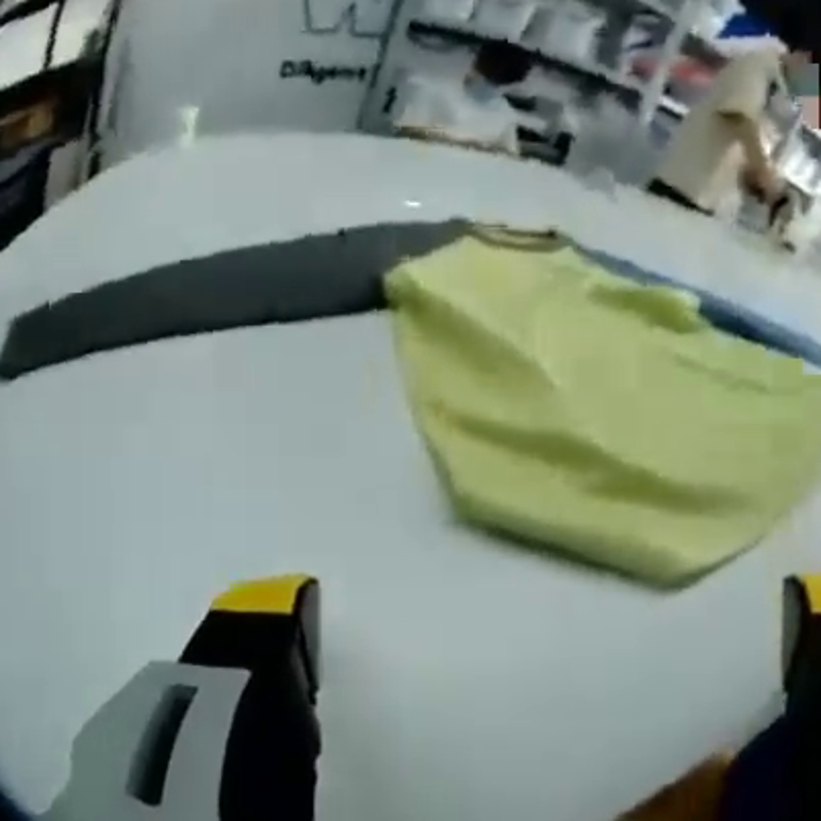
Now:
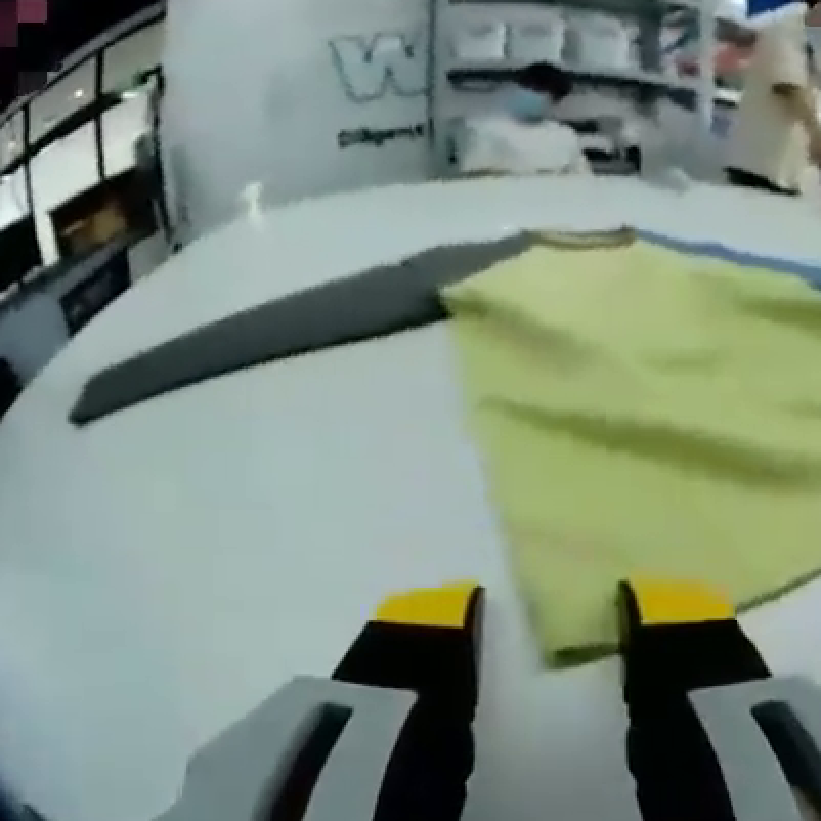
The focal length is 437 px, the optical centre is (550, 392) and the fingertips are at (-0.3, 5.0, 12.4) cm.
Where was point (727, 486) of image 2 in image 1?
[602, 503]
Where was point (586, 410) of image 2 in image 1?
[502, 417]
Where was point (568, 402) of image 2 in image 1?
[487, 406]
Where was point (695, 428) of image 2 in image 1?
[587, 446]
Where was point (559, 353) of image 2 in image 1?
[482, 354]
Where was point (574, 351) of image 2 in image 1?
[495, 354]
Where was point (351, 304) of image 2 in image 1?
[292, 277]
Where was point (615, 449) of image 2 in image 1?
[520, 457]
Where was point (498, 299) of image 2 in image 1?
[434, 293]
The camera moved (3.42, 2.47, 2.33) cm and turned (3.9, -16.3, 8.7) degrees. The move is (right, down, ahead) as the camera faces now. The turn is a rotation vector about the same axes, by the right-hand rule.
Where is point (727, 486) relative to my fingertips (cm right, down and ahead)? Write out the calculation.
Match in image 1: (602, 503)
Lens distortion: too large to triangulate
Estimated depth ≈ 15.9 cm
Right of the camera ≈ 7.0 cm
Down from the camera ≈ 3.7 cm
From the fingertips = (right, down, depth) - fingertips = (7.0, 3.7, 15.9) - (-0.3, 5.0, 12.4) = (7.3, -1.3, 3.5) cm
If I closed now, would that point be between the fingertips? no
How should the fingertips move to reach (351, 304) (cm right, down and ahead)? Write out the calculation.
Match in image 1: (292, 277)
Lens distortion: too large to triangulate
Estimated depth ≈ 30.5 cm
Right of the camera ≈ -15.3 cm
Down from the camera ≈ -6.7 cm
From the fingertips = (right, down, depth) - fingertips = (-15.3, -6.7, 30.5) - (-0.3, 5.0, 12.4) = (-15.0, -11.7, 18.1) cm
If I closed now, would that point be between the fingertips? no
